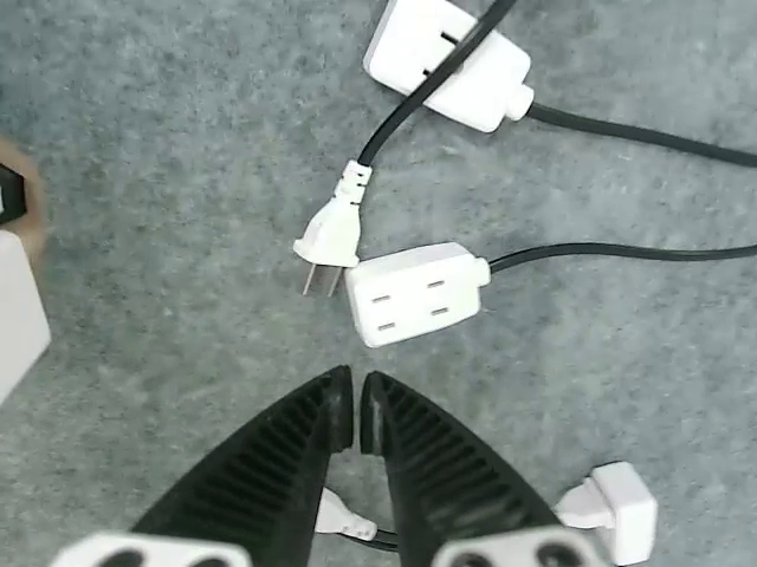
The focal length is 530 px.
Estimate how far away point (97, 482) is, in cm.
24.4
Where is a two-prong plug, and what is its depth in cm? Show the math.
Pixel: (329, 239)
Opposite edges: (315, 216), (358, 244)
Span in the image = √((358 − 315)² + (244 − 216)²) = 51 px
True span ≈ 2.0 cm
Distance = focal length × true span ÷ span in the image = 530 × 2.0 ÷ 51 = 20.8 cm
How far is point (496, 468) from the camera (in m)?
0.096
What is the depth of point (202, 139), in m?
0.187
